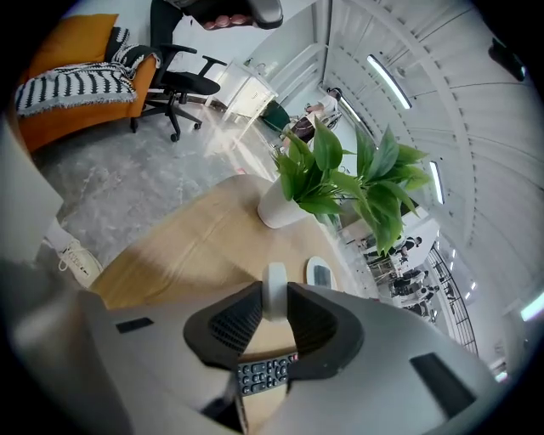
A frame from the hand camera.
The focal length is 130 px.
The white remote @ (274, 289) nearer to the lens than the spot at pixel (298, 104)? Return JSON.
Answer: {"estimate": true}
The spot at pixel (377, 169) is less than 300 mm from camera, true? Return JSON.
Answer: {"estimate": true}
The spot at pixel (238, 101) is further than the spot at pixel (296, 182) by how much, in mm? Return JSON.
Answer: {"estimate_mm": 1175}
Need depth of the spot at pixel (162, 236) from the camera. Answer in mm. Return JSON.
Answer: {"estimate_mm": 136}
